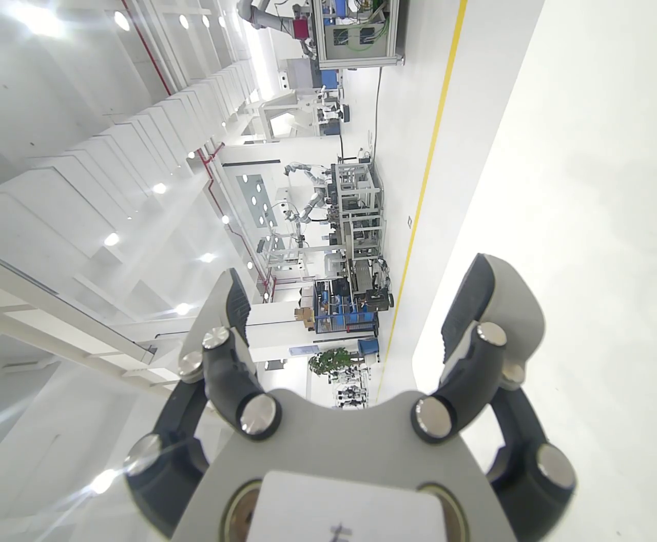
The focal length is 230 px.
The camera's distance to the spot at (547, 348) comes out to 0.9 feet.
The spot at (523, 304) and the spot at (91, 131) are 16.3 feet apart.
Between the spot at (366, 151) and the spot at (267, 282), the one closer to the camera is the spot at (366, 151).
